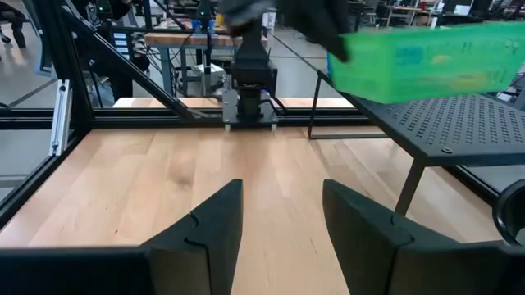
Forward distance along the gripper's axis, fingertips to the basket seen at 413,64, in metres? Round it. 0.11 m
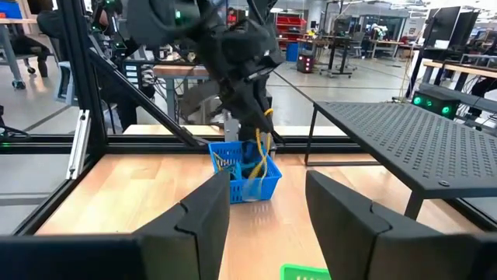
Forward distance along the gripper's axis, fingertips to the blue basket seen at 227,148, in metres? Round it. 0.41 m
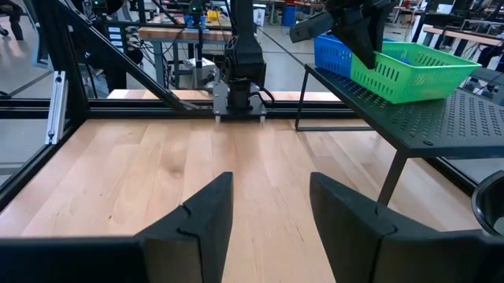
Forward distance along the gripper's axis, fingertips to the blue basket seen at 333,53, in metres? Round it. 0.38 m
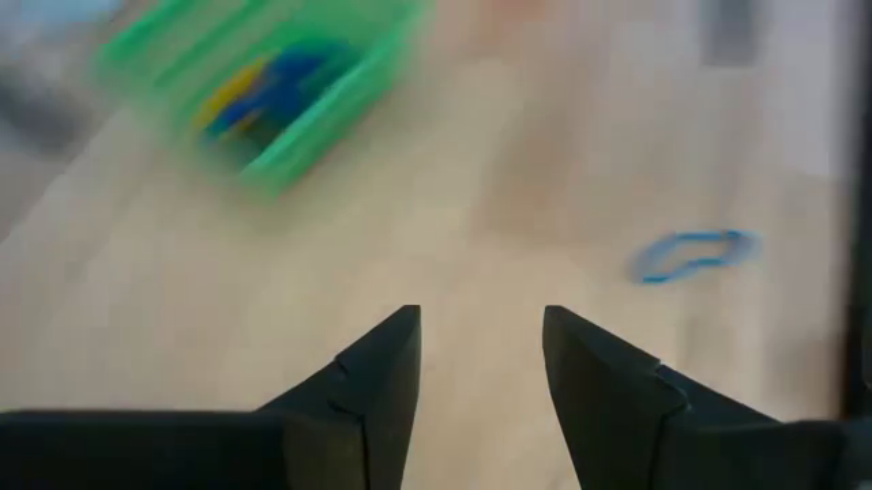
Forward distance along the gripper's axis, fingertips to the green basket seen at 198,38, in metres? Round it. 0.19 m
